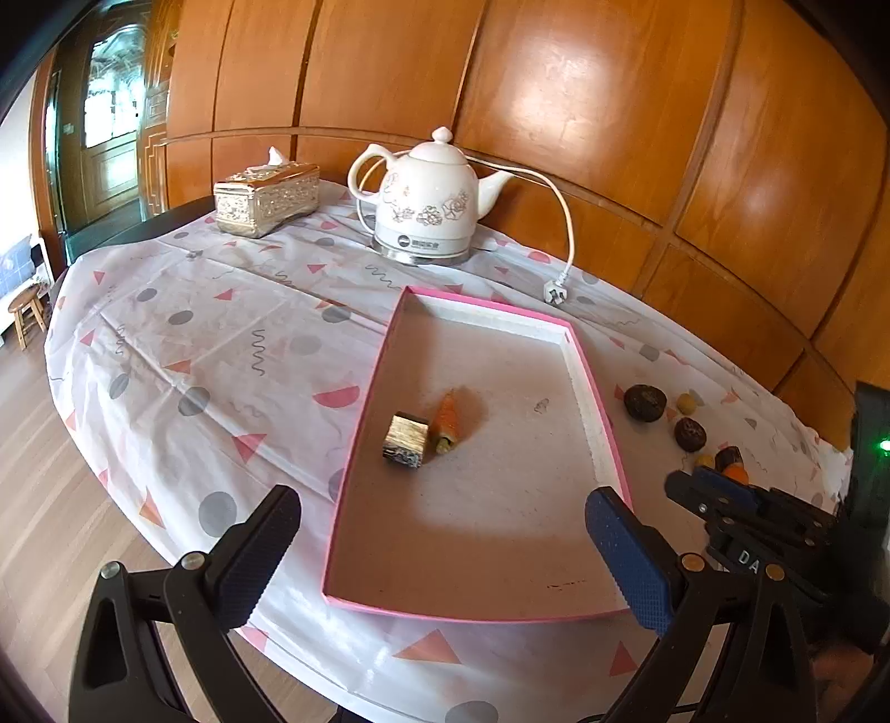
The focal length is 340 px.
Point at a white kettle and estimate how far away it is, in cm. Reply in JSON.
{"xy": [431, 202], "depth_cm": 39.7}
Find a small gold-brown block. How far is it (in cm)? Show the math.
Pixel: (406, 437)
Endpoints: (399, 462), (414, 416)
Apparent size = sqrt((414 - 399)^2 + (462 - 416)^2) = 48 px
Physical size ≈ 3.1 cm
Depth = focal length * physical size / apparent size = 340 * 3.1 / 48 = 22.0 cm
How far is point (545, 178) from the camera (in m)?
0.420
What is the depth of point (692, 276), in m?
0.434
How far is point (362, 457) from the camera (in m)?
0.223
